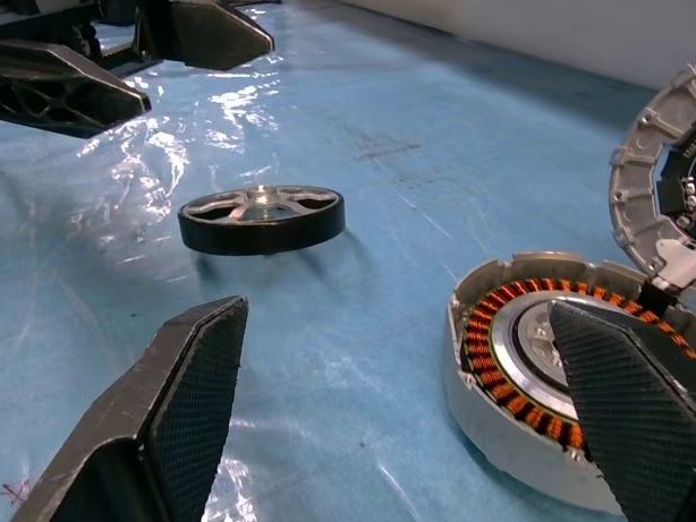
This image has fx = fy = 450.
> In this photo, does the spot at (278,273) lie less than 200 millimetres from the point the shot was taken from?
no
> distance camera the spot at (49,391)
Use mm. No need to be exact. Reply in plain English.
Roughly 174 millimetres.
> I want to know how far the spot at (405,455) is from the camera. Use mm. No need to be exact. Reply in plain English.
The depth is 154 millimetres.
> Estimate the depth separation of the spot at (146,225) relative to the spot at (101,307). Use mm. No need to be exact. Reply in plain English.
My estimate is 58 millimetres.
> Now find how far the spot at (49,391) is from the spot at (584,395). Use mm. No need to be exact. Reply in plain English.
I'd say 187 millimetres.
